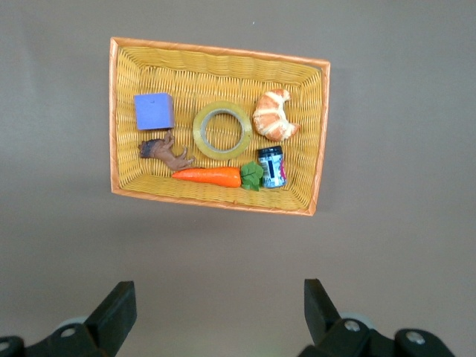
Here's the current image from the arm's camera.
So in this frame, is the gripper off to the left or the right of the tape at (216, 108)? right
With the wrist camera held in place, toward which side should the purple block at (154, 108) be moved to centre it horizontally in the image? right
